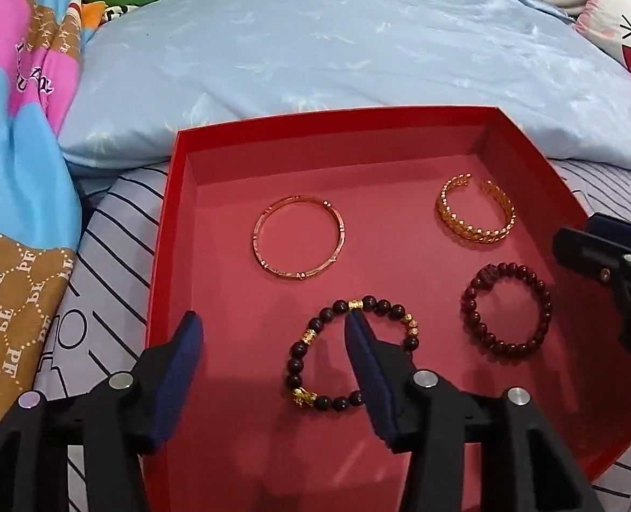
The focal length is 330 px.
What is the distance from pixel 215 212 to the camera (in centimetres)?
20.8

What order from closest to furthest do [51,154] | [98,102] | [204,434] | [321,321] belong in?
[204,434], [321,321], [51,154], [98,102]

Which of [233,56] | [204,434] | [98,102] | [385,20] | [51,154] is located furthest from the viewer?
[385,20]

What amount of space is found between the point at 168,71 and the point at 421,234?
10.31 inches

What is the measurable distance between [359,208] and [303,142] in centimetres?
5.7

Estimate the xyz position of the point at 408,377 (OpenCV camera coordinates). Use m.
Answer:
(0.026, 0.033, 0.083)

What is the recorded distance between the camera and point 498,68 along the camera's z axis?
0.953ft

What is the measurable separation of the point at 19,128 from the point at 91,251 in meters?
0.14

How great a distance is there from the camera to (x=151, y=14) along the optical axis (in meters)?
0.41

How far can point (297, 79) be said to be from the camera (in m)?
0.24

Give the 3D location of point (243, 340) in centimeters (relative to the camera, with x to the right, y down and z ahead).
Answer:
(-3.6, 4.4, 16.3)

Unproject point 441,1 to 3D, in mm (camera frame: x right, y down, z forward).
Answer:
(267, -479, 470)

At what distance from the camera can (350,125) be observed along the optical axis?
20.6cm

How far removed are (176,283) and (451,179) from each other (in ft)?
0.63

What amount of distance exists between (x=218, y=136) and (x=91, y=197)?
14.0 centimetres

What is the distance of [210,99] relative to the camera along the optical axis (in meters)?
0.22

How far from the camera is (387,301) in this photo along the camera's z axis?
17.2 centimetres

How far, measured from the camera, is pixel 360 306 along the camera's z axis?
0.17 metres

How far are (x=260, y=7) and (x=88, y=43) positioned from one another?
27.7 centimetres

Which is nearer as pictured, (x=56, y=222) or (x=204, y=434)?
(x=204, y=434)

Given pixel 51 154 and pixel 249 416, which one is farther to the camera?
pixel 51 154

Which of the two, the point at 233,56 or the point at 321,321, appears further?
the point at 233,56

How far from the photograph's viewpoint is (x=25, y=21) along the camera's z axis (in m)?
0.18
